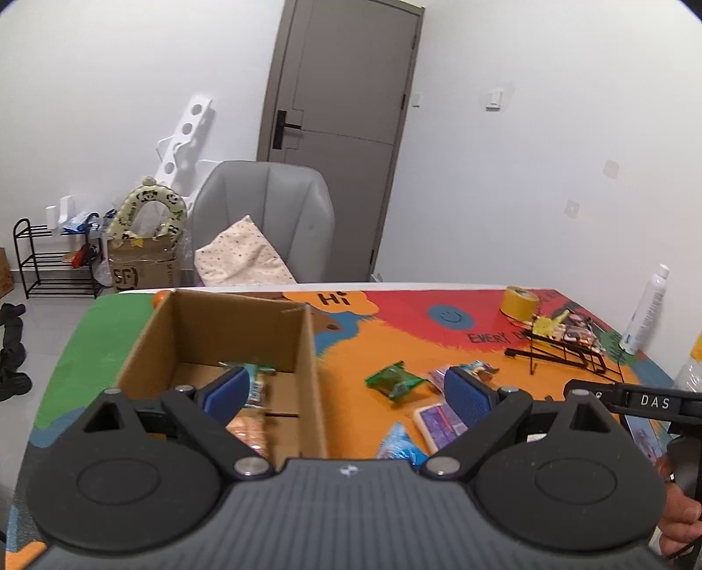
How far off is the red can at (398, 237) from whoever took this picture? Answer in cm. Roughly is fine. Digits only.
No red can in this image.

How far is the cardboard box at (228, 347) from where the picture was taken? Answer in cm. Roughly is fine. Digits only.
36

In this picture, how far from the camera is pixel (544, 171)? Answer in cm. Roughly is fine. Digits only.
96

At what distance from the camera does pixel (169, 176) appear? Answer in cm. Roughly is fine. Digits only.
150

